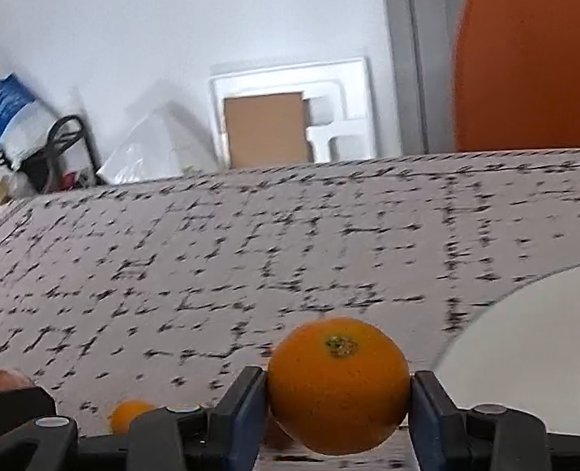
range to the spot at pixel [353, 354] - 0.126 m
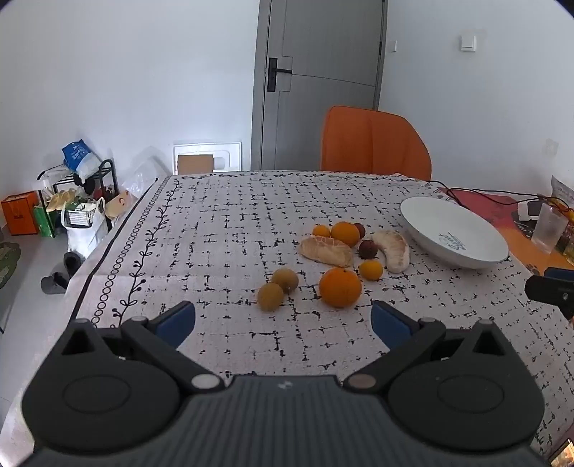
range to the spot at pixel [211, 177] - 0.559 m
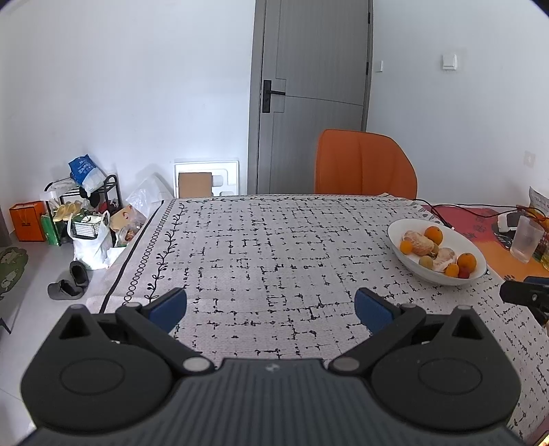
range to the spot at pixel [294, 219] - 0.519 m
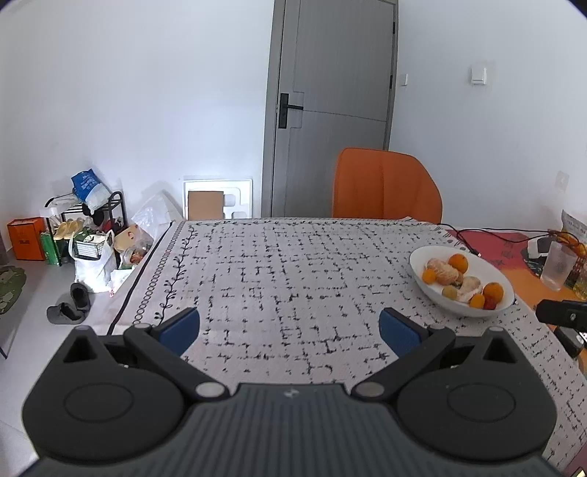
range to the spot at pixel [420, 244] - 0.567 m
